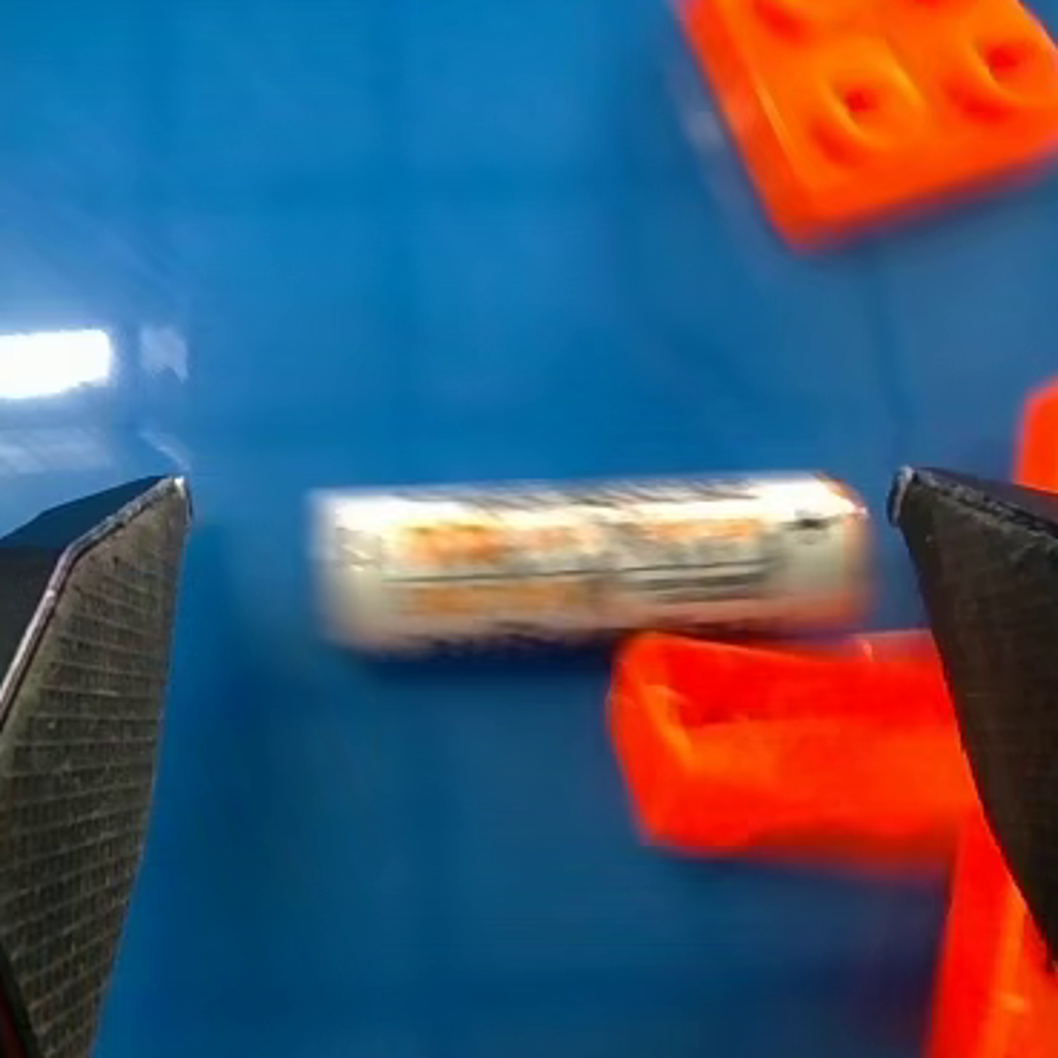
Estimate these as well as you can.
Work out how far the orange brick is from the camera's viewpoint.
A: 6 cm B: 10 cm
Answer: B: 10 cm
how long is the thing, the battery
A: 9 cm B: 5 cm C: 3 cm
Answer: B: 5 cm
